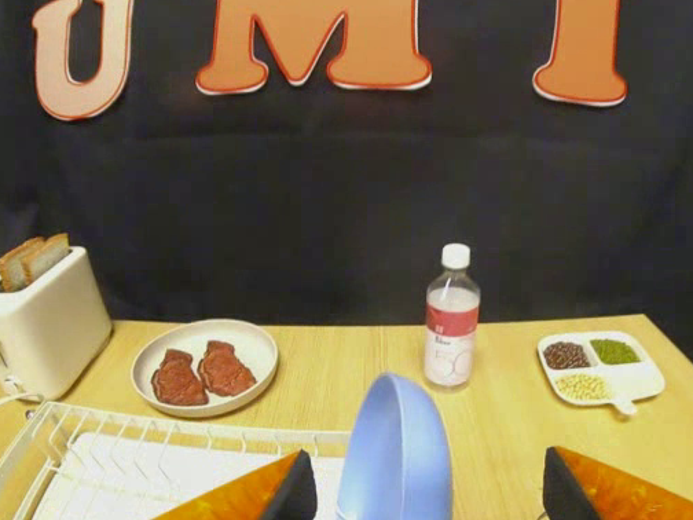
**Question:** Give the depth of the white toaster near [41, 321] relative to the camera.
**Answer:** The image puts the white toaster near [41, 321] at a depth of 17.9 inches.

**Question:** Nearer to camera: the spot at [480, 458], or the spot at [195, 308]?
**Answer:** The nearer to the camera, of the spot at [480, 458] and the spot at [195, 308], is the spot at [480, 458].

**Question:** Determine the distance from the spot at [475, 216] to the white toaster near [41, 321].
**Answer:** The 3D distance between the spot at [475, 216] and the white toaster near [41, 321] comes to 24.2 inches.

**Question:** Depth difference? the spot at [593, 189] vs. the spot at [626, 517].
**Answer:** Along the viewing axis, the spot at [593, 189] lies beyond the spot at [626, 517] by 20.4 inches.

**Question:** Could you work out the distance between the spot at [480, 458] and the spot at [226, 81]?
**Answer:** In the real scene, the spot at [480, 458] and the spot at [226, 81] are separated by 24.9 inches, point to point.

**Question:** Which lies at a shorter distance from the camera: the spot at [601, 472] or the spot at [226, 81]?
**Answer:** Between the spot at [601, 472] and the spot at [226, 81], the lens is nearest to the spot at [601, 472].

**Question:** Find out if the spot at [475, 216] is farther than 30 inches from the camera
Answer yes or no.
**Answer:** no

